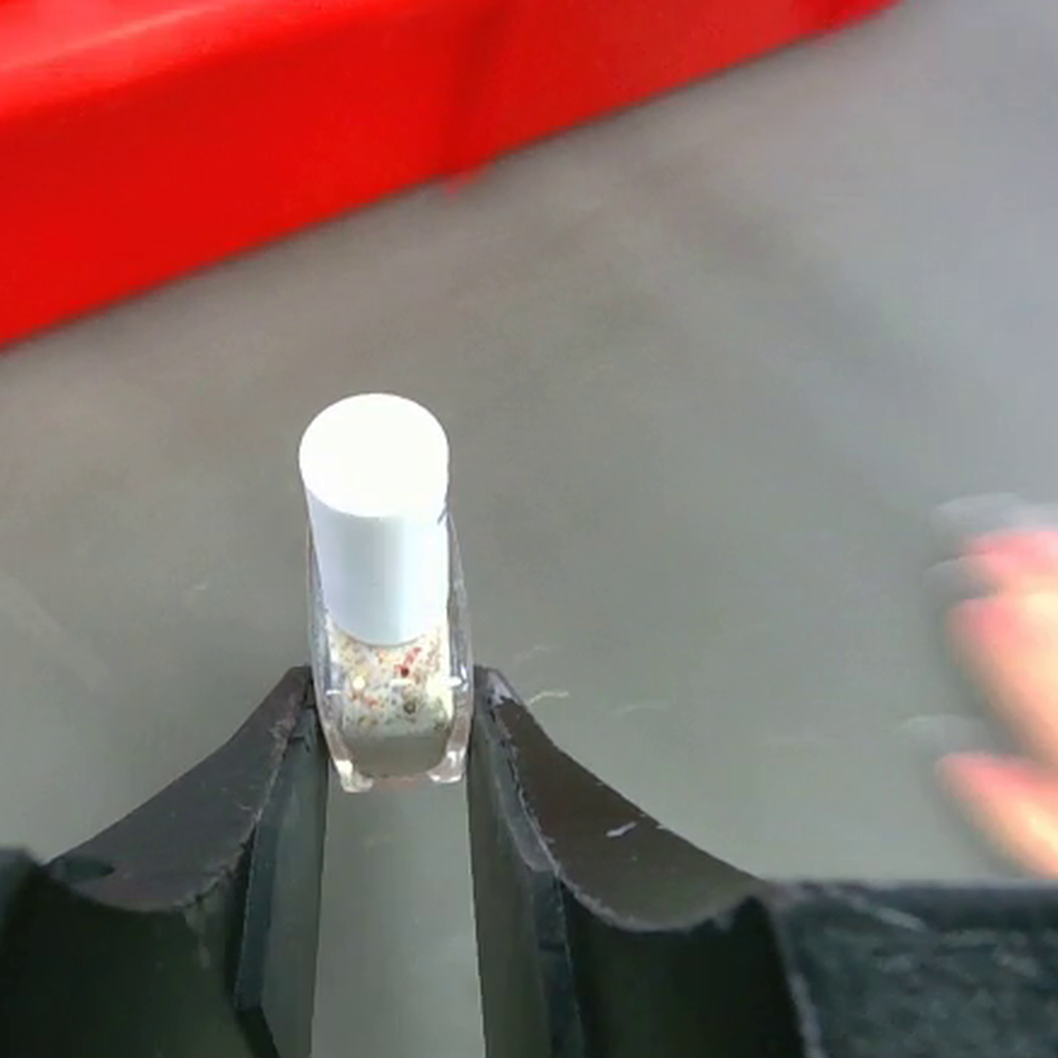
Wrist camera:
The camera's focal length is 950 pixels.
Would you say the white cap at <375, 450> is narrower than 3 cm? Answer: Yep.
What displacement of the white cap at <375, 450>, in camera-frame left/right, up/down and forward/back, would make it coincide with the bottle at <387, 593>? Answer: Right: 0.1 cm, down: 1.5 cm, forward: 0.9 cm.
